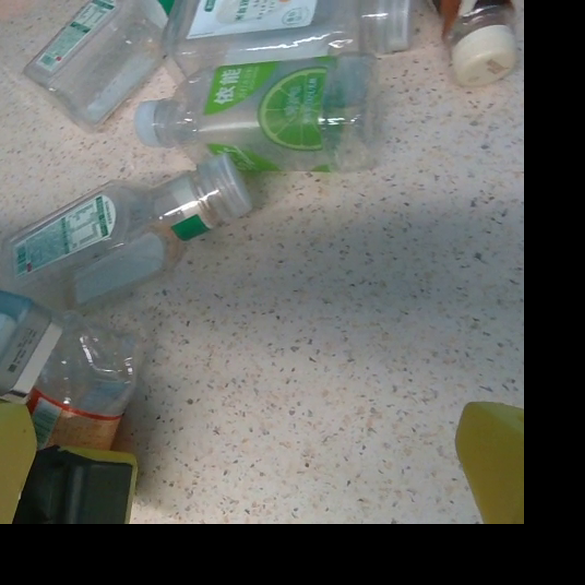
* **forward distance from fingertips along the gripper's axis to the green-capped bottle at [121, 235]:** 16.2 centimeters
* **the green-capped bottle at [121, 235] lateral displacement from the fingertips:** Left: 6.9 centimeters
